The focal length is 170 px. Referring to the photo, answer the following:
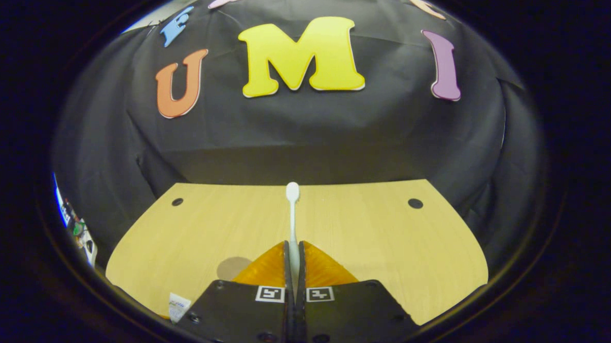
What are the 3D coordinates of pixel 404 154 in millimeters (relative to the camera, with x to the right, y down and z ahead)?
(331, -65, 473)

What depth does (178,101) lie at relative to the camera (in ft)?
1.449

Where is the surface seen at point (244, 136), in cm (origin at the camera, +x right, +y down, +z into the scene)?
(-19.7, -12.9, 49.4)

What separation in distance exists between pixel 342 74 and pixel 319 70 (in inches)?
2.47

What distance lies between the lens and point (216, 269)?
0.245 metres

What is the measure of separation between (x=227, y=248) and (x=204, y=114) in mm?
490

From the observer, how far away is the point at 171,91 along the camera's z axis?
42.2cm

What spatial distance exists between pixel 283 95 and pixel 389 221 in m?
0.485

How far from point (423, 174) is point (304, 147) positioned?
46.0 cm

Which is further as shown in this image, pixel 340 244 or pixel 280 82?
pixel 280 82

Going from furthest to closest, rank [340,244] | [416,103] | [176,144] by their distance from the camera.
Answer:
[176,144] > [416,103] > [340,244]

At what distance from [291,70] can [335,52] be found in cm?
14.6

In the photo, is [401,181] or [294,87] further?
[401,181]

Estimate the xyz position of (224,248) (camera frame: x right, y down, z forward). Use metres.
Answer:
(-0.183, 0.200, 0.303)

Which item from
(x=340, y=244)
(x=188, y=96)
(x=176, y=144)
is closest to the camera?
(x=340, y=244)

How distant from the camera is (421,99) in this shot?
361 millimetres

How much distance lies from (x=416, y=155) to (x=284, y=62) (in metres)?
0.538

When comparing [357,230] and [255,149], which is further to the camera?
[255,149]

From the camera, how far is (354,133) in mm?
457

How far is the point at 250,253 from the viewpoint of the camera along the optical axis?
0.972 ft

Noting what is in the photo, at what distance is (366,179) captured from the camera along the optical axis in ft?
1.776

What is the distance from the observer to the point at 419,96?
358 mm

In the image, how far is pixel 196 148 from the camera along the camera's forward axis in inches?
20.53
